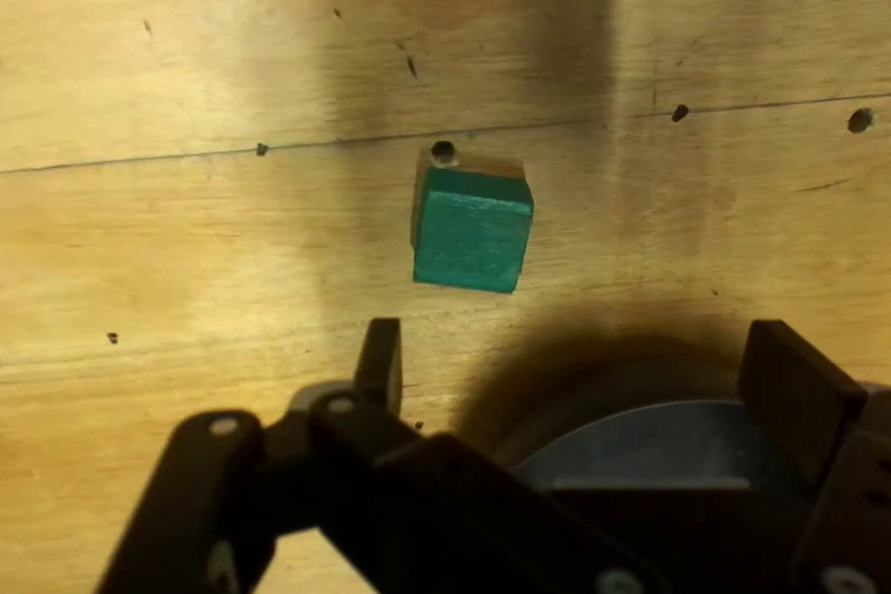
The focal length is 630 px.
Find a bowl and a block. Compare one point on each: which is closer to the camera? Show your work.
Bowl: at (648, 443), depth ≈ 27.8 cm
Block: at (473, 235), depth ≈ 21.3 cm
Comparison: 21.3 < 27.8
Closer to the camera: block
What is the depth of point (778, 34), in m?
0.218
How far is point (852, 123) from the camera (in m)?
0.235
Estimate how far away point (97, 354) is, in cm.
27.6
